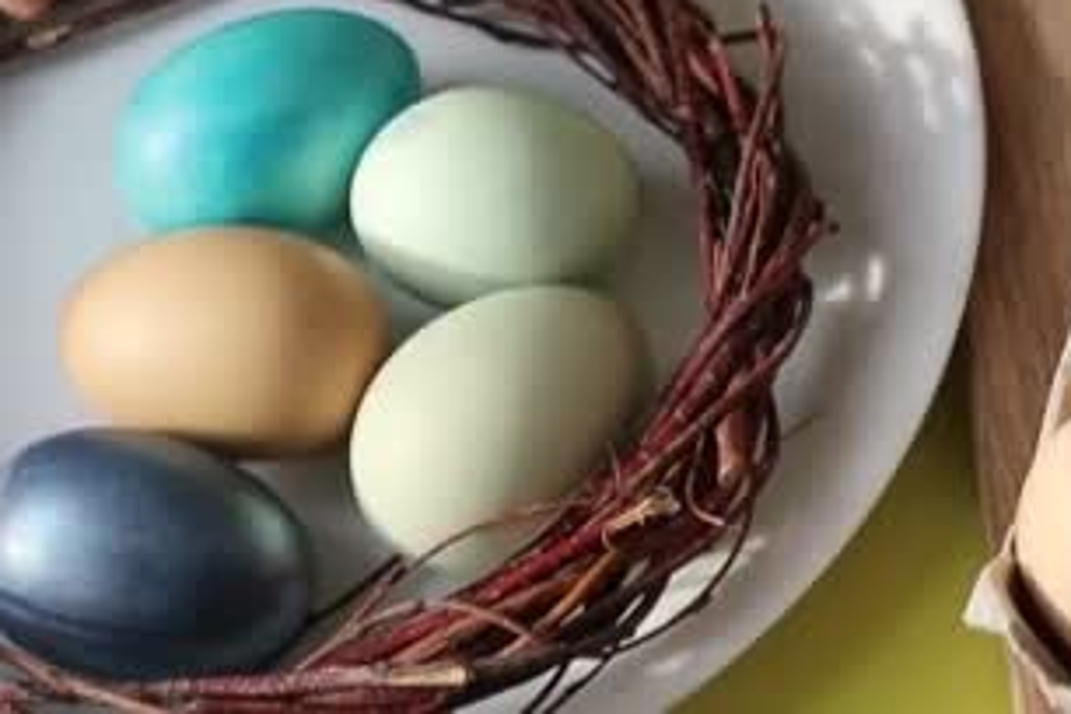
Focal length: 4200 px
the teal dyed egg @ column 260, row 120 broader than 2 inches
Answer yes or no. no
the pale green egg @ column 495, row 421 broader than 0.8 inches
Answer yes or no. yes
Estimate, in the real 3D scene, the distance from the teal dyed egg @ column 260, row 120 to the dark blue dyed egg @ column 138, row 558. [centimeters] roughly 8.6 centimeters
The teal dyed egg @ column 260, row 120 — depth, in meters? roughly 0.736 meters
